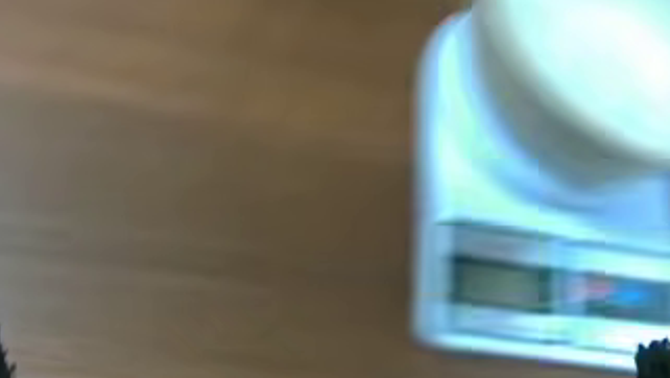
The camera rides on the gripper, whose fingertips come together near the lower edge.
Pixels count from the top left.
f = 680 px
Operator: What left-right shift would put the TCP in line with the scale at (558, 270)?
Robot: Right: 11.2 cm
Operator: would 44 cm of forward travel leave the gripper short of the scale at (558, 270)
True or false?
Robot: False
